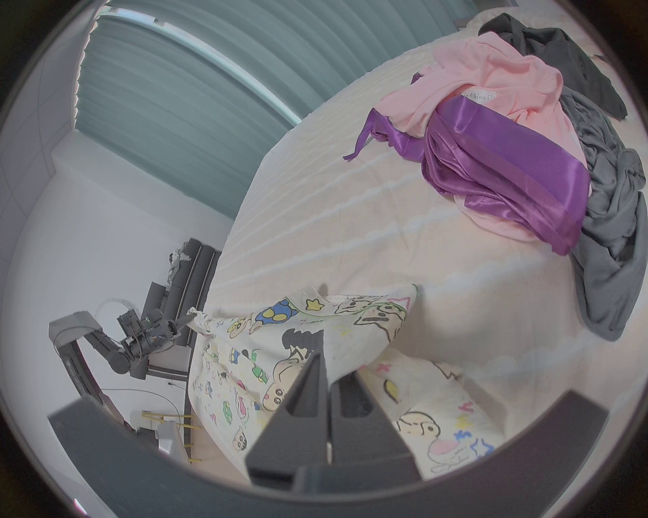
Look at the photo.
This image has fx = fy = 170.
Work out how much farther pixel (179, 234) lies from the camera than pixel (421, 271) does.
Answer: Estimated 155.9cm.
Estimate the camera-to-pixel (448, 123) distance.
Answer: It's about 11.8cm away.
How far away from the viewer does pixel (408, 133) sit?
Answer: It's about 19.8cm away.
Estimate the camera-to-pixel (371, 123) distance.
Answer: Approximately 26.8cm.
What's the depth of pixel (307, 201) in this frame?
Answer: It's 36.3cm away.
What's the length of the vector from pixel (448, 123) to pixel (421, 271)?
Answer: Best guess: 14.9cm.
